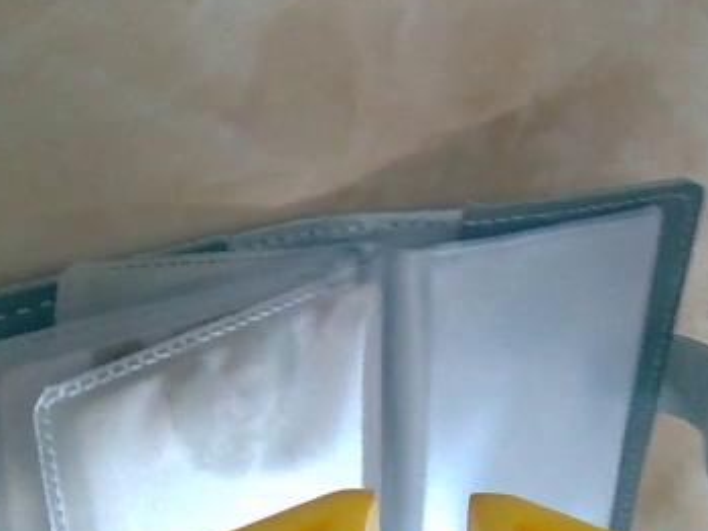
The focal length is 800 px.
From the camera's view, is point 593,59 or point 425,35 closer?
point 425,35

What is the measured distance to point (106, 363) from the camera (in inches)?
4.38

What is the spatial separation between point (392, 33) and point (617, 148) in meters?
0.08

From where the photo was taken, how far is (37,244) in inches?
4.26

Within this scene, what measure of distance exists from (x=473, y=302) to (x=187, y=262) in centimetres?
5.6

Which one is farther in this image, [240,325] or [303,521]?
[240,325]

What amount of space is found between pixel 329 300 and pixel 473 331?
0.04 meters

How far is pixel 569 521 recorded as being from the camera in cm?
8.1

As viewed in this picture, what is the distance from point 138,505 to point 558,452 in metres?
0.10

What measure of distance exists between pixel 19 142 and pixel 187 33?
0.03m

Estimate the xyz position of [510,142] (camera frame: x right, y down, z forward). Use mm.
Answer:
(32, -25, 162)

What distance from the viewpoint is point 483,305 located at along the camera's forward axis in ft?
0.50

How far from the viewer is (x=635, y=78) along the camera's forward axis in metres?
0.18

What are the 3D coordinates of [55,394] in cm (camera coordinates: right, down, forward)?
(-3.9, 1.7, 10.8)

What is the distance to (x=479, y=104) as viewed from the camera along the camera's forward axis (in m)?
0.15

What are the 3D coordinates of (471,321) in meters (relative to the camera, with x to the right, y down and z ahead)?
(0.022, 0.010, 0.150)

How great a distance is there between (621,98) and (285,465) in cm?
11.4

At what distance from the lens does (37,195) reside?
106 mm

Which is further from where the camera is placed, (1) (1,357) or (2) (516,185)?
(2) (516,185)

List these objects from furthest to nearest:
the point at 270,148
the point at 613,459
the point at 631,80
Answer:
1. the point at 613,459
2. the point at 631,80
3. the point at 270,148

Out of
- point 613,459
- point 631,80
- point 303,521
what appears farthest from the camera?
point 613,459

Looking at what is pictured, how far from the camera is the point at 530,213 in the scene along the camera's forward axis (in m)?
0.16

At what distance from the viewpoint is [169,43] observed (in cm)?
11.1
